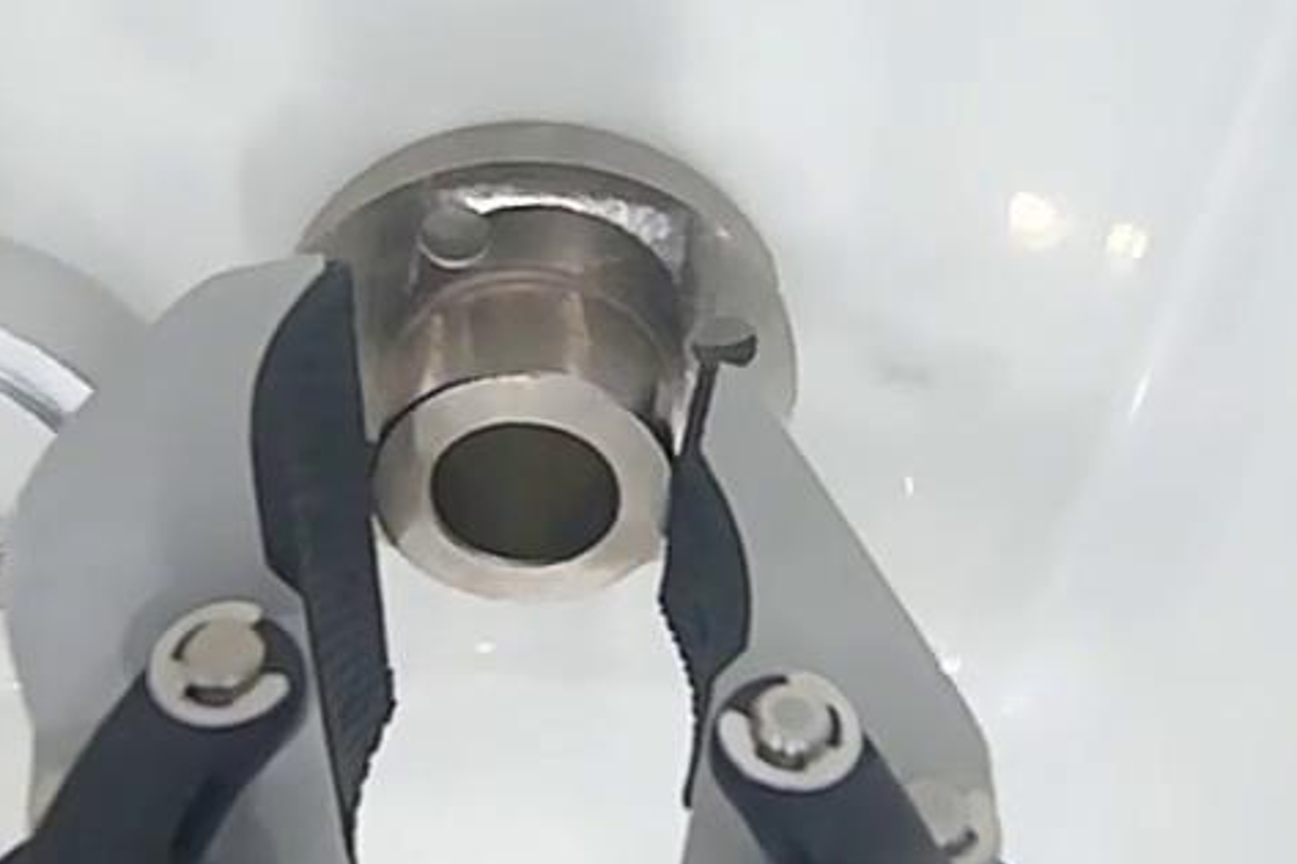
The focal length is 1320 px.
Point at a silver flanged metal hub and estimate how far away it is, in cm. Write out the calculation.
Position in the image: (547, 272)
Opposite edges: (502, 125), (624, 572)
Span in the image = sqrt((624 - 502)^2 + (572 - 125)^2) = 463 px
True span ≈ 4.5 cm
Distance from the camera = focal length * true span / span in the image = 1320 * 4.5 / 463 = 12.8 cm
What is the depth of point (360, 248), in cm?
12.8
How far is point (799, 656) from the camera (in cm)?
9.5
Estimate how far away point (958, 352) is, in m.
0.143
